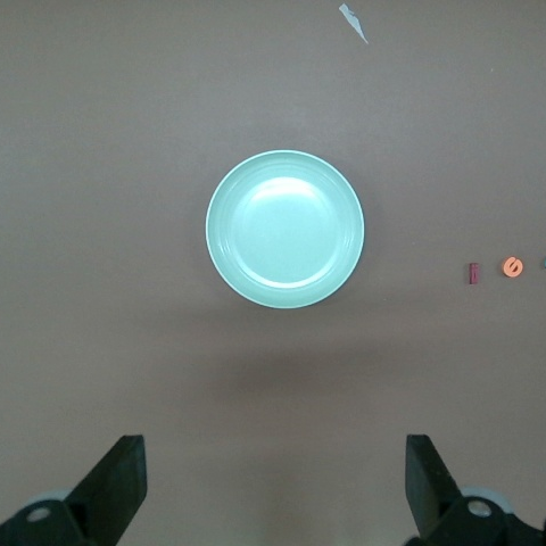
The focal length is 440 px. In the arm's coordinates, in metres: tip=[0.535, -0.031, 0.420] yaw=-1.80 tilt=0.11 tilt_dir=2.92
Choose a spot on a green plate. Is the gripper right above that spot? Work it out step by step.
Green plate: at (284, 246)
Where the gripper would land: (296, 263)
Error right in the image ≈ -0.014 m
Error up in the image ≈ 0.022 m
Image right, in the arm's axes = (cos(yaw), sin(yaw)) = (cos(-1.80), sin(-1.80)) = (-0.227, -0.974)
Image up, in the arm's axes = (-sin(yaw), cos(yaw)) = (0.974, -0.227)
Move = error right × image right + error up × image up = -0.014 × (-0.227, -0.974) + 0.022 × (0.974, -0.227) = (0.025, 0.009) m
New position = tip + move = (0.535, -0.031) + (0.025, 0.009) = (0.560, -0.022) m
Length of the move = √(0.025² + 0.009²) = 0.027 m
Lined up (within 0.02 m)? 0.027 ≥ 0.02, so no
